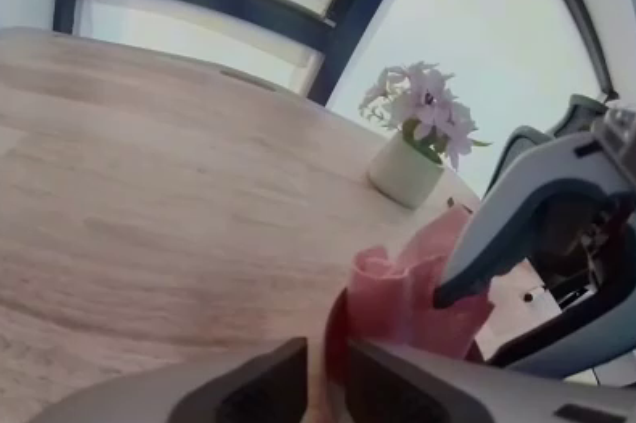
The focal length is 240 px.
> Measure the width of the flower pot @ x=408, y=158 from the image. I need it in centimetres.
10.1 centimetres
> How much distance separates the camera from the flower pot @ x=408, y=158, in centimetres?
32.3 centimetres
